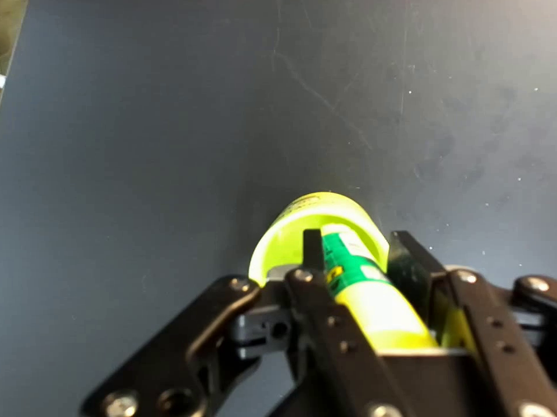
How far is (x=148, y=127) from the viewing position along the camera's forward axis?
34.9 centimetres

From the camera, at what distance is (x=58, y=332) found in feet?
1.269

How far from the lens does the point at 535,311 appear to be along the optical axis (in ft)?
0.371

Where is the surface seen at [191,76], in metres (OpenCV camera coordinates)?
(-0.069, -0.105, 0.339)

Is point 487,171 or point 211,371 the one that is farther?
point 487,171

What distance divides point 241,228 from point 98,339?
0.549ft

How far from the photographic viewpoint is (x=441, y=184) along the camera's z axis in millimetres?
325

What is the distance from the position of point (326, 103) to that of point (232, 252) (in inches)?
5.59

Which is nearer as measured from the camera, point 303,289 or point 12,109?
point 303,289

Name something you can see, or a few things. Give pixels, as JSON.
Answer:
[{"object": "gluestick", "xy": [356, 269]}, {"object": "cup", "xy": [330, 199]}]

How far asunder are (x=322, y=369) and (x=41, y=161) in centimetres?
35.9

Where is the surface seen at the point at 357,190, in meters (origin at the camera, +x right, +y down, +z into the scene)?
(0.062, -0.014, 0.334)

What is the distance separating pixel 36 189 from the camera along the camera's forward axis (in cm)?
37.0

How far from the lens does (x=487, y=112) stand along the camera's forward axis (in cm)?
31.3

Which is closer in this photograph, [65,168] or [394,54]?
[394,54]

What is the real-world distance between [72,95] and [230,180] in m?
0.149

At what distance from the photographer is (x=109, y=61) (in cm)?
34.6

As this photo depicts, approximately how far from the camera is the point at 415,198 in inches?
12.95
